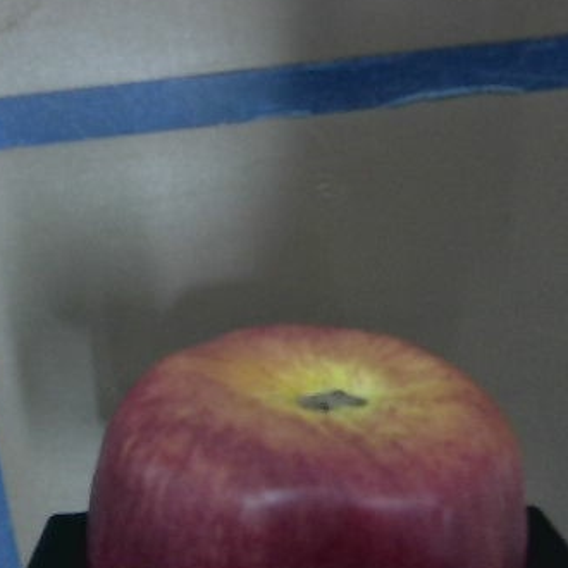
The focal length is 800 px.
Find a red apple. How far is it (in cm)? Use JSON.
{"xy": [310, 508], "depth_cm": 11.0}
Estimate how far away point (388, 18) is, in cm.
14.9
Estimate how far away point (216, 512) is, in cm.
11.2
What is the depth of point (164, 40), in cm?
15.0
